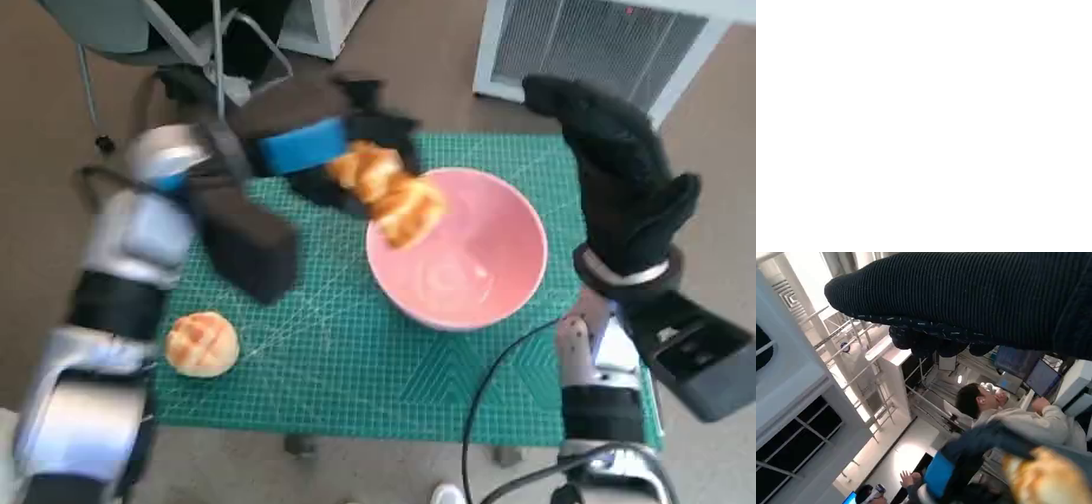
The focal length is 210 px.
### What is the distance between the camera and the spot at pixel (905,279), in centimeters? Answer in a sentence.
It's about 7.4 cm away.

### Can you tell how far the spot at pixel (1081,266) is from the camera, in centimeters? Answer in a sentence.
The depth is 5.5 cm.

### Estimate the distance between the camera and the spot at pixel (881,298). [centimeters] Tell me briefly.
Depth: 8.0 cm.

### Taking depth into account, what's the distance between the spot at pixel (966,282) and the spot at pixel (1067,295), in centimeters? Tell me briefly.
Just about 2.8 cm.

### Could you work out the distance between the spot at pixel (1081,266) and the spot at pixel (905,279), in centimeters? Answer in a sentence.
I'd say 5.1 cm.

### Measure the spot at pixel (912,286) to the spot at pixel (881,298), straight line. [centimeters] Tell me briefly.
Estimated: 1.4 cm.

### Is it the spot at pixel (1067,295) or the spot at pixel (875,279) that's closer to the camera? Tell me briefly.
Closer: the spot at pixel (1067,295)

